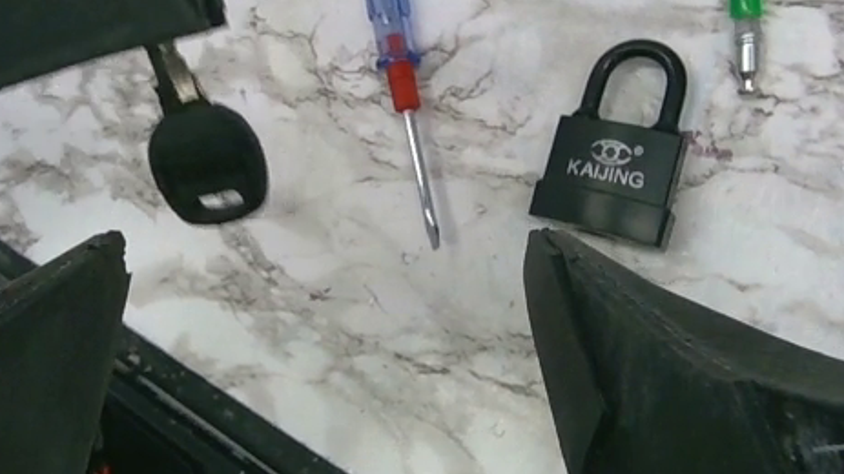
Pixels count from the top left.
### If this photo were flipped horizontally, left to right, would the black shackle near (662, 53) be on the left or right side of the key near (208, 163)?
left

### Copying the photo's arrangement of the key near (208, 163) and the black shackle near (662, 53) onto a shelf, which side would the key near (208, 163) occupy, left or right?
left

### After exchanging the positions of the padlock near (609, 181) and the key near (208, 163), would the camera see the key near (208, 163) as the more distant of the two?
yes

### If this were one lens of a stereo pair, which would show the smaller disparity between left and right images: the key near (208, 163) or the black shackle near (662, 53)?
the black shackle

